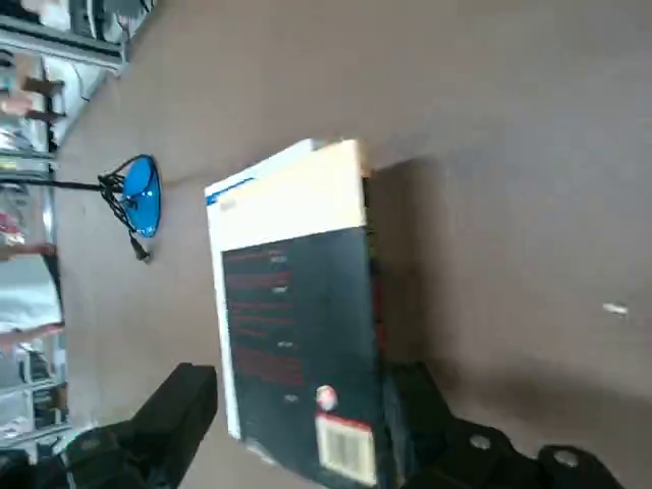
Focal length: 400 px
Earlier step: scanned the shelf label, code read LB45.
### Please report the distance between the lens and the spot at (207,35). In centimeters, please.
47.2

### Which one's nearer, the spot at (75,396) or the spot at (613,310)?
spot at (613,310)

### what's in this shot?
A wrist-camera view of two black gripper fingers around a dark book with a barcode and some paler items behind it, over a plain brown surface, with a blue-based stand and cluttered shelving off to the left.

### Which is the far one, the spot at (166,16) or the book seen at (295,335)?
spot at (166,16)

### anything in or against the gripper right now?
looks like the dark book with the barcode

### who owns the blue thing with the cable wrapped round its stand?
Can't tell from the photo who owns it.

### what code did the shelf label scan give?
LB45

